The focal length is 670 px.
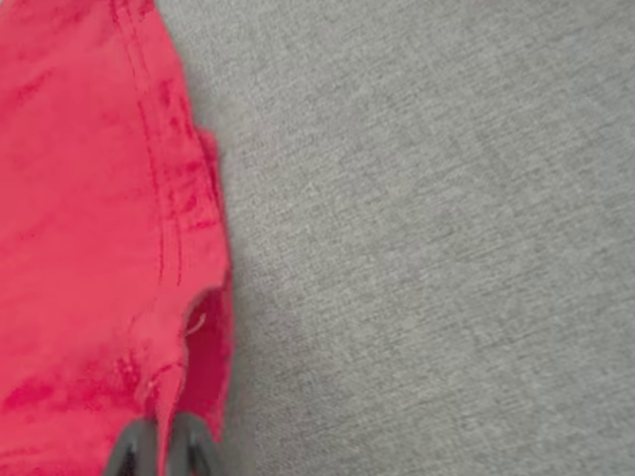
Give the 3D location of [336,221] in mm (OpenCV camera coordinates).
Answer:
(4, -4, 183)

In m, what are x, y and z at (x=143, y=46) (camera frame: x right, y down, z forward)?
(-0.064, -0.070, 0.253)

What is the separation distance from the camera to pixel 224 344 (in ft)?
0.53

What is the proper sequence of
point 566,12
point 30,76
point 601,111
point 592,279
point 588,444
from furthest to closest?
1. point 30,76
2. point 566,12
3. point 601,111
4. point 592,279
5. point 588,444

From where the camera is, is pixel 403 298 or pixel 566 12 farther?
pixel 566 12

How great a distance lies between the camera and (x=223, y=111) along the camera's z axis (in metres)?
0.23

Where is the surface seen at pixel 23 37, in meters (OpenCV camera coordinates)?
(-0.119, -0.083, 0.270)

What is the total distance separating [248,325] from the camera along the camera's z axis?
0.17 meters

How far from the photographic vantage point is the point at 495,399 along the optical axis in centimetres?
14.4

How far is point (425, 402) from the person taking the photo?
0.15m

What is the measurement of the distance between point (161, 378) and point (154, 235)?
6.3 cm

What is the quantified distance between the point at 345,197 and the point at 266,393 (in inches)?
2.25

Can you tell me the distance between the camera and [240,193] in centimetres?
20.0

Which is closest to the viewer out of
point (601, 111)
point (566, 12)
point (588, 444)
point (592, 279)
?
point (588, 444)

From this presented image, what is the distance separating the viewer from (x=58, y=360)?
16.6cm

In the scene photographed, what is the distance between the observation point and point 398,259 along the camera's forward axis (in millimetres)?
170

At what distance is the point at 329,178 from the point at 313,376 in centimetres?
5.9

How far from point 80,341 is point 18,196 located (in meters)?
0.08

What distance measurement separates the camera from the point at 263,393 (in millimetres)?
159

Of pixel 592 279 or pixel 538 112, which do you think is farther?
pixel 538 112

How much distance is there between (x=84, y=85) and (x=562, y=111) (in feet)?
0.51

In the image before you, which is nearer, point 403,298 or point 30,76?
point 403,298
